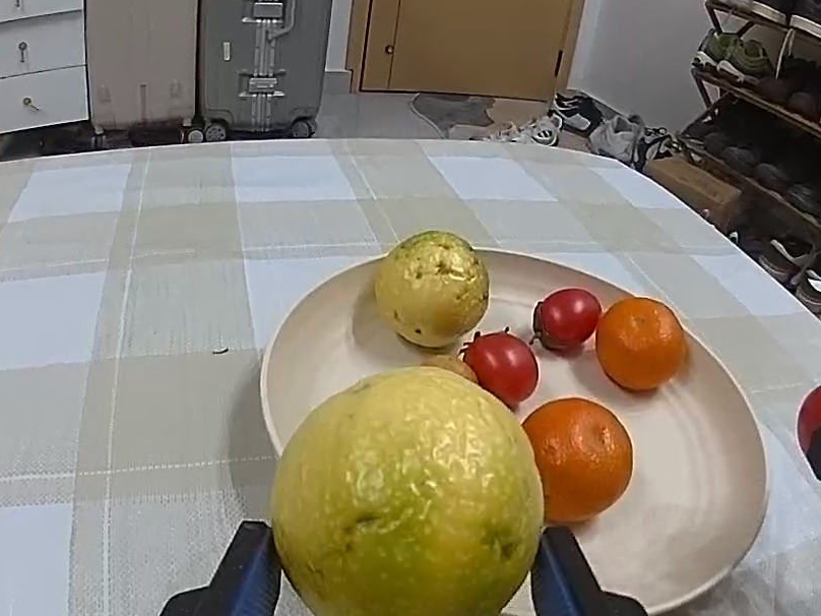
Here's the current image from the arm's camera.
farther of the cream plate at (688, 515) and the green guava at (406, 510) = cream plate
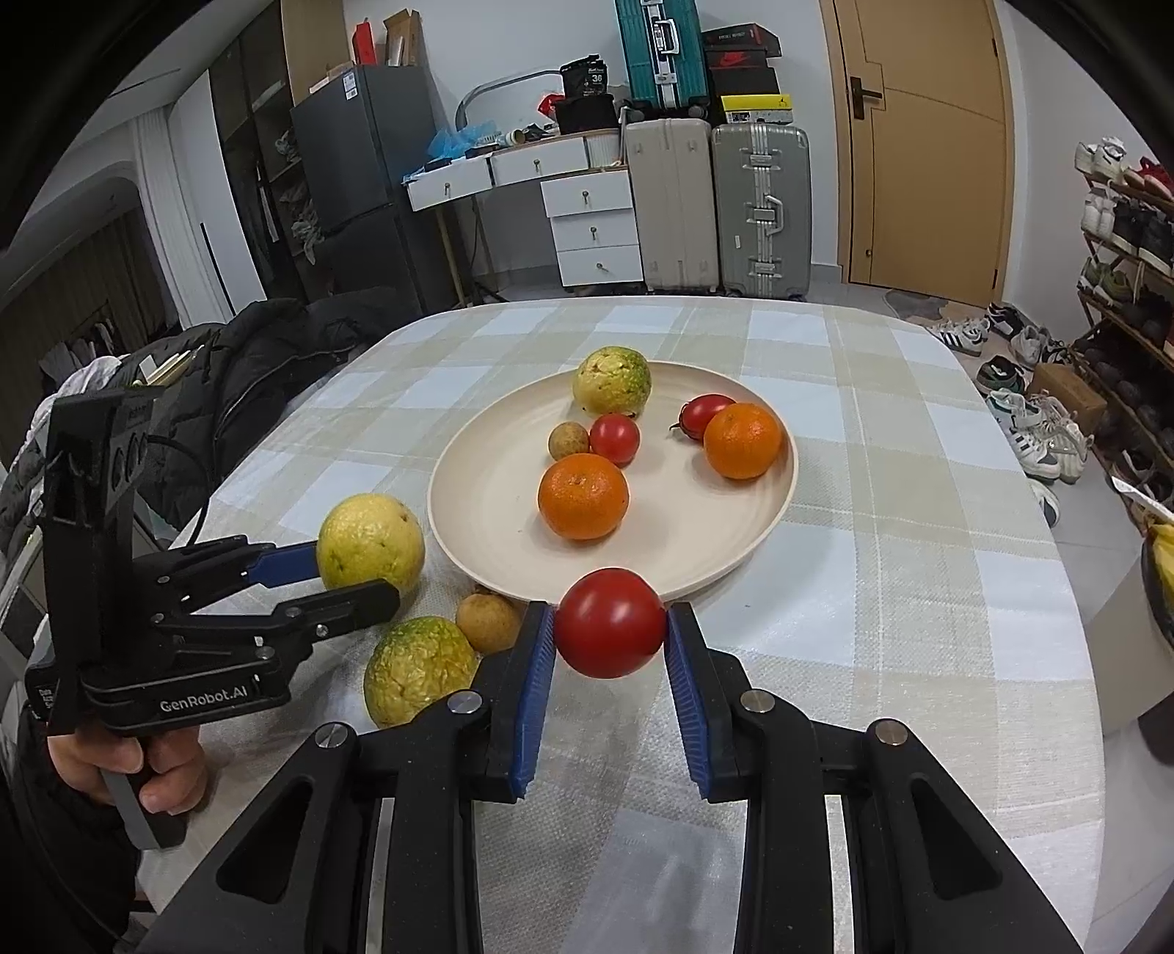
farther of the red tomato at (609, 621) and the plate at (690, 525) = plate
